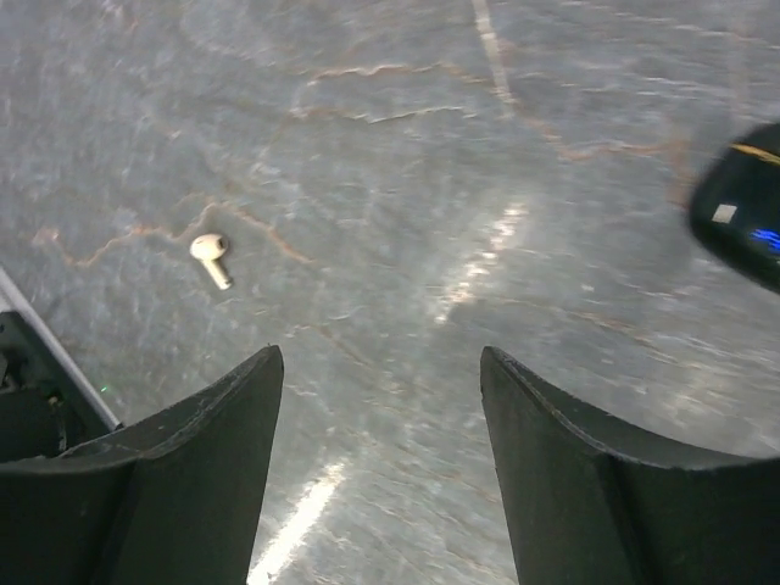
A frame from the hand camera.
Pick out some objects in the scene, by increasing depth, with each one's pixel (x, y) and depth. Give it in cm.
black computer mouse: [734, 211]; 14.3 cm
white wireless earbud: [207, 249]; 26.3 cm

